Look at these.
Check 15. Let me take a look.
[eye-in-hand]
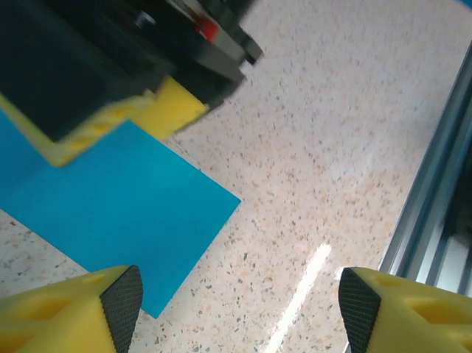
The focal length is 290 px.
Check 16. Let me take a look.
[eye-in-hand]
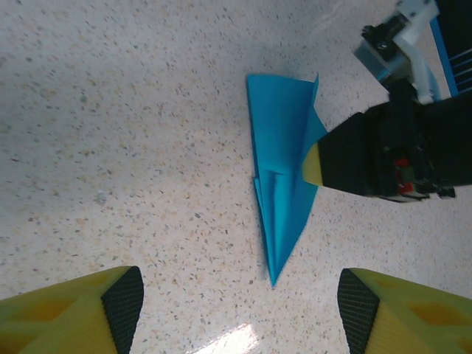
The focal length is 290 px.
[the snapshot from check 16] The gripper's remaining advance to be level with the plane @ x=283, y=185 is 17.5 centimetres.
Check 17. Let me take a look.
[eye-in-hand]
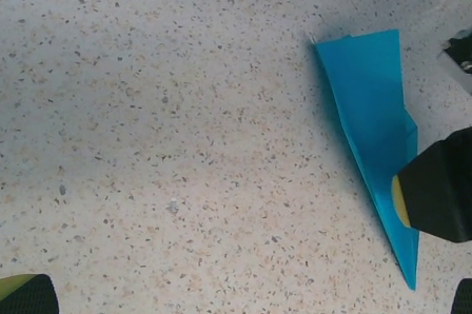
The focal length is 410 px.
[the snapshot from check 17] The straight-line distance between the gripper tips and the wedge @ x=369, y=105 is 26.2 centimetres.
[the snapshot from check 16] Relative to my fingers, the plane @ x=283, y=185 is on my right.
